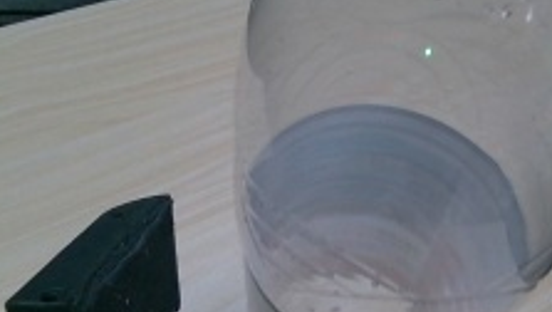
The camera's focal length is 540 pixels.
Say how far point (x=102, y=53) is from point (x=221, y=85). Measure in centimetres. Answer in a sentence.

A string stretched from point (x=102, y=53) to point (x=221, y=85) would measure 8.0 cm.

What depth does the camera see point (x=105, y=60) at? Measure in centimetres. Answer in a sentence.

In camera coordinates, point (x=105, y=60) has a depth of 34.5 cm.

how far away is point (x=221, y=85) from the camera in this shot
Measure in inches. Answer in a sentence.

From where the picture was taken, point (x=221, y=85) is about 13.0 in away.

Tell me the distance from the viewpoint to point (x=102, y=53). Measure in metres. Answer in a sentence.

The distance between the lens and point (x=102, y=53) is 0.350 m.

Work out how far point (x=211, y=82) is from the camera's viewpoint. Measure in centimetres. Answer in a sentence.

From where the picture was taken, point (x=211, y=82) is about 33.3 cm away.

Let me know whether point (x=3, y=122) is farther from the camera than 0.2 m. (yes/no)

yes

